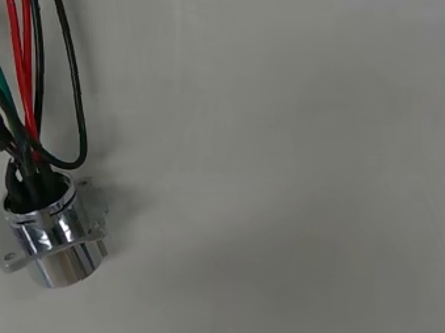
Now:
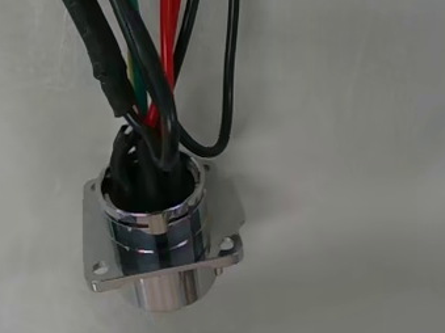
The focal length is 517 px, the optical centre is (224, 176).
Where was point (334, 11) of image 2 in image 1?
[141, 66]
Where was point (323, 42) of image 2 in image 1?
[139, 87]
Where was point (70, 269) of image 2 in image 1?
out of view
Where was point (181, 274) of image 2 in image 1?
[64, 256]
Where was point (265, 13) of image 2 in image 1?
[96, 76]
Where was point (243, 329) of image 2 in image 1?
[135, 304]
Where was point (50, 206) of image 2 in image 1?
out of view
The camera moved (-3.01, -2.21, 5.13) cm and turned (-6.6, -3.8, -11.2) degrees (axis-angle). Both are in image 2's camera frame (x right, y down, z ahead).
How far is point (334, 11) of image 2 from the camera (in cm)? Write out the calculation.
Same point in image 1: (141, 66)
Lens distortion: small
Corrected for the turn = (141, 66) rotated by (6.6, 3.8, 11.2) degrees = (203, -8)
Disparity in x = 203 − 334 = -131 px
Pixels from centre = 203 − 224 = -21 px
Depth = (focal length × move right − pixels from centre × move ahead) / disparity = (517 × (-3.01) − (-21) × 5.13) / (-131) = (-1556.17 − (-107.73)) / (-131) = -1448.44 / (-131) = 11.1 cm
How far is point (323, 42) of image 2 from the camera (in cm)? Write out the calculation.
Same point in image 1: (139, 87)
Lens distortion: small
Corrected for the turn = (139, 87) rotated by (6.6, 3.8, 11.2) degrees = (197, 13)
Disparity in x = 197 − 323 = -126 px
Pixels from centre = 197 − 224 = -27 px
Depth = (focal length × move right − pixels from centre × move ahead) / disparity = (517 × (-3.01) − (-27) × 5.13) / (-126) = (-1556.17 − (-138.51)) / (-126) = -1417.66 / (-126) = 11.3 cm
